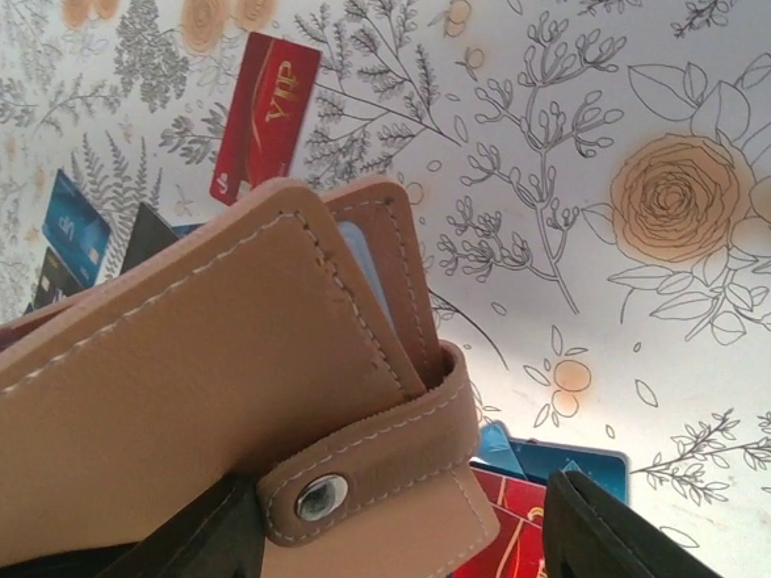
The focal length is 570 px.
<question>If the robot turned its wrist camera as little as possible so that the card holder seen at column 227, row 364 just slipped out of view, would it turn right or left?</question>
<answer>right</answer>
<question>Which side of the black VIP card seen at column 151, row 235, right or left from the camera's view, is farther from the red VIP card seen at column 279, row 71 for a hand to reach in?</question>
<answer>left</answer>
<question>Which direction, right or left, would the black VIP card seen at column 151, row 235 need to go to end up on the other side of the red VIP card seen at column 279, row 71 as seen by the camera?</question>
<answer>right</answer>
